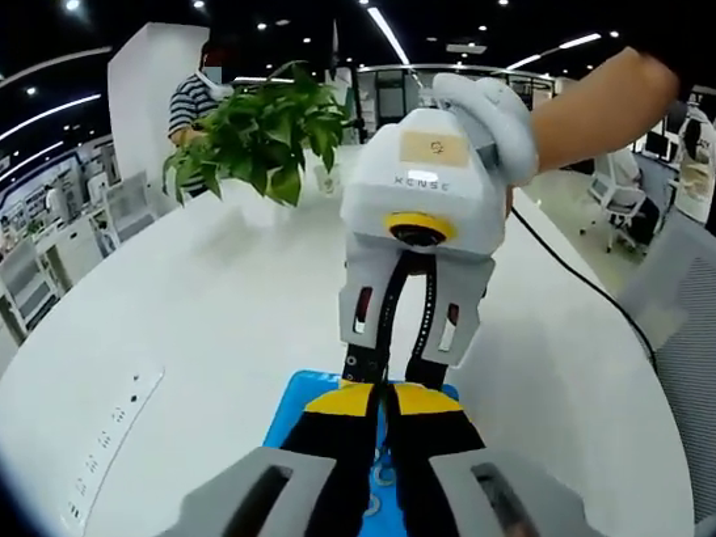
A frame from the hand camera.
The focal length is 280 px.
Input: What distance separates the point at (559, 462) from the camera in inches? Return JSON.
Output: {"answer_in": 5.3}
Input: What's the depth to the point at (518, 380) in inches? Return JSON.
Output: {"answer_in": 8.5}
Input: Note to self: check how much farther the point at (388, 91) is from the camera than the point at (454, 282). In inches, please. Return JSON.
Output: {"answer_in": 196.6}
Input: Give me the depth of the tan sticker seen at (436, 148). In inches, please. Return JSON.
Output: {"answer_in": 3.6}
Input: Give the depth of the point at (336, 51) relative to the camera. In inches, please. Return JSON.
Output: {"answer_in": 55.3}
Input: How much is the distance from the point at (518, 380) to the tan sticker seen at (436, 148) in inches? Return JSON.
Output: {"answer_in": 9.1}
